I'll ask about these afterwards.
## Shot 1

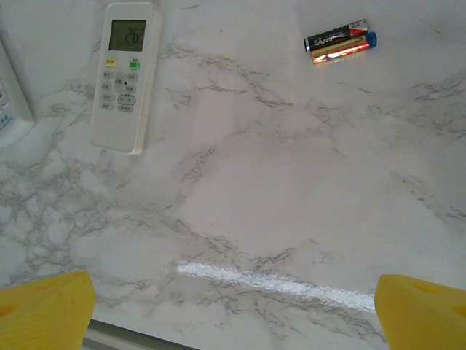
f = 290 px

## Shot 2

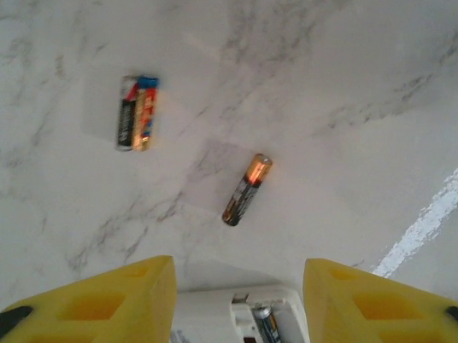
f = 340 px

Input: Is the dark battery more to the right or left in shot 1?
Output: right
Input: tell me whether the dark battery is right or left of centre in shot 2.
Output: left
